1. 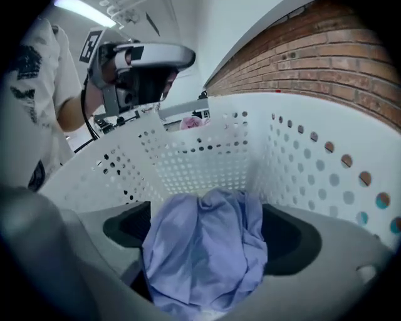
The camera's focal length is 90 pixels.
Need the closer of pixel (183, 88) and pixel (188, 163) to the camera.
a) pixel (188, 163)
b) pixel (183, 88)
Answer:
a) pixel (188, 163)
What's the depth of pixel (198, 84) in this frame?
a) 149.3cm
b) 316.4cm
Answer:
b) 316.4cm
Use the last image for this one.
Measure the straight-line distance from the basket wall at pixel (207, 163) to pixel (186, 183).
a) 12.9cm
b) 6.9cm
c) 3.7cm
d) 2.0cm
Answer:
b) 6.9cm
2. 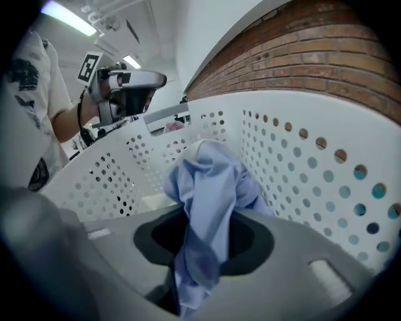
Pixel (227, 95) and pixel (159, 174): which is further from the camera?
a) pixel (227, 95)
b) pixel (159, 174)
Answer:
b) pixel (159, 174)
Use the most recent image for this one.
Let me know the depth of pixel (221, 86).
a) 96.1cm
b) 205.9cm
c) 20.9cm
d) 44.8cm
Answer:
a) 96.1cm
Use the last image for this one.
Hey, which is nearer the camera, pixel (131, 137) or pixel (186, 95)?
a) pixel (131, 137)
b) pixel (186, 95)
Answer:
a) pixel (131, 137)
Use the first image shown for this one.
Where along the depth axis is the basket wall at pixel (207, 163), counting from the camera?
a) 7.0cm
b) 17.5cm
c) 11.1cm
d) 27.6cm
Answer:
b) 17.5cm
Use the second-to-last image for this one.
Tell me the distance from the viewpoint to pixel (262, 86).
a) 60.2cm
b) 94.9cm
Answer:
a) 60.2cm
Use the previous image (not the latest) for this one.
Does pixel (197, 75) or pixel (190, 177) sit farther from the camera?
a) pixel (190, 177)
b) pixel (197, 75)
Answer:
b) pixel (197, 75)
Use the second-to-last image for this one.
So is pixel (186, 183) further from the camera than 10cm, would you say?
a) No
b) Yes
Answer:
b) Yes
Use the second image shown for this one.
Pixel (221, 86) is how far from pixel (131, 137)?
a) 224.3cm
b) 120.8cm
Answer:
b) 120.8cm
